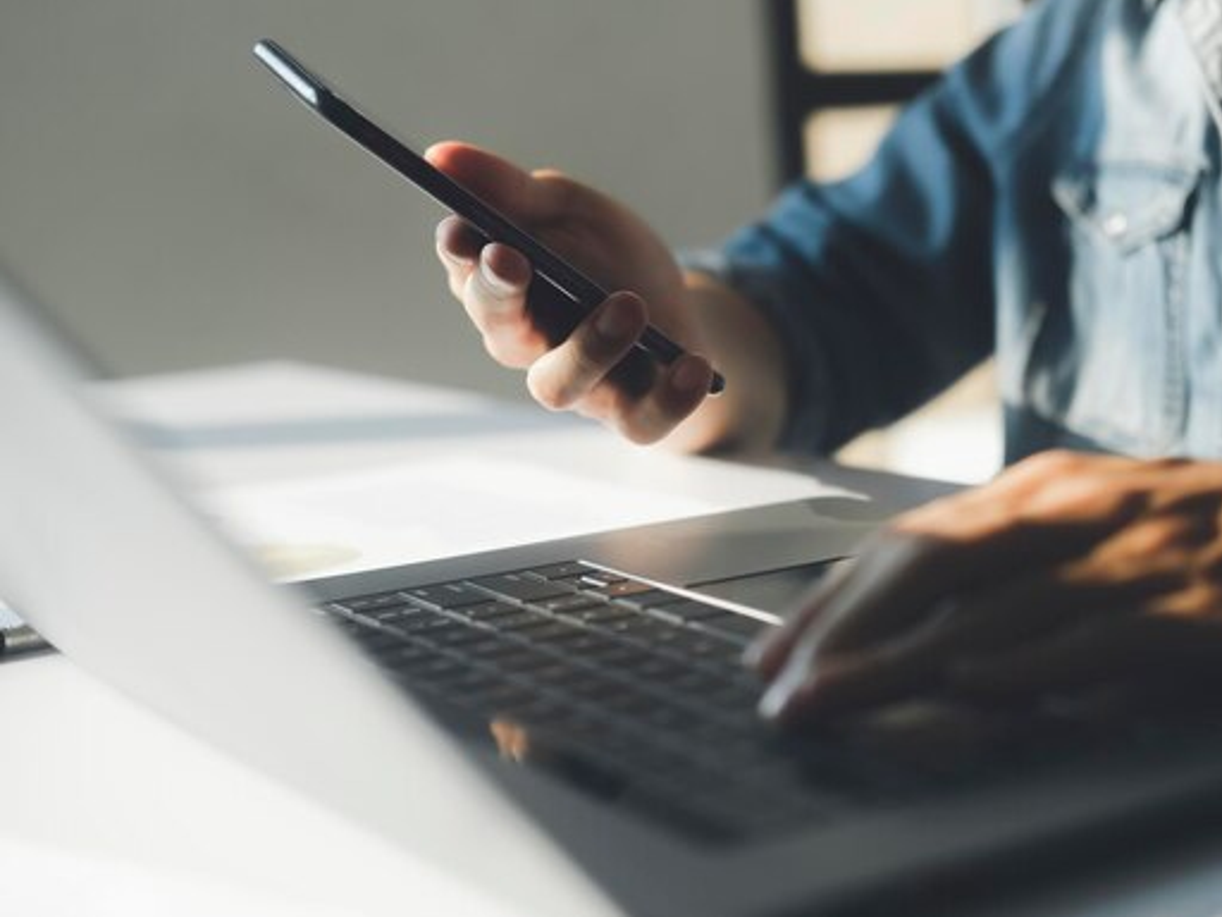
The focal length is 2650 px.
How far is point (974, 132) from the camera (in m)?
1.076
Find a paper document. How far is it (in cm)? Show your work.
Location: (445, 509)
Endpoints: (211, 514), (822, 490)
Size in the image = √((822 - 211)² + (514 - 490)²) = 611 px
Actual size ≈ 19.0 cm
Distance = focal length × actual size / size in the image = 2650 × 19.0 / 611 = 82.4 cm
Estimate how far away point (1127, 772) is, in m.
0.502
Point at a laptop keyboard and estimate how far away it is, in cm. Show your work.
Location: (614, 696)
Endpoints: (323, 605), (905, 796)
Size in the image = √((905 - 323)² + (796 - 605)²) = 613 px
Actual size ≈ 12.8 cm
Distance = focal length × actual size / size in the image = 2650 × 12.8 / 613 = 55.3 cm
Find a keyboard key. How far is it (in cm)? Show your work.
Location: (523, 588)
Endpoints: (473, 581), (574, 591)
Size in the image = √((574 - 473)² + (591 - 581)²) = 101 px
Actual size ≈ 2.5 cm
Distance = focal length × actual size / size in the image = 2650 × 2.5 / 101 = 65.6 cm
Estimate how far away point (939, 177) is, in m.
1.077
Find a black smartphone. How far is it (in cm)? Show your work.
Location: (466, 206)
Endpoints: (256, 44), (719, 392)
Size in the image = √((719 - 256)² + (392 - 44)²) = 579 px
Actual size ≈ 16.1 cm
Distance = focal length × actual size / size in the image = 2650 × 16.1 / 579 = 73.7 cm
